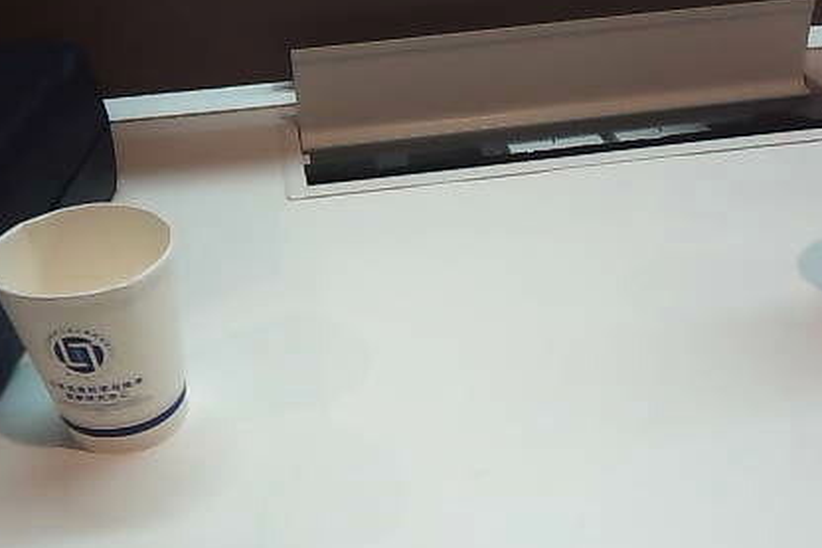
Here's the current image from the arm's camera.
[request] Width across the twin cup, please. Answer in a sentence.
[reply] The twin cup has a width of 2.5 inches.
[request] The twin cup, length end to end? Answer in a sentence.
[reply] The physical length of the twin cup comes to roughly 4.0 inches.
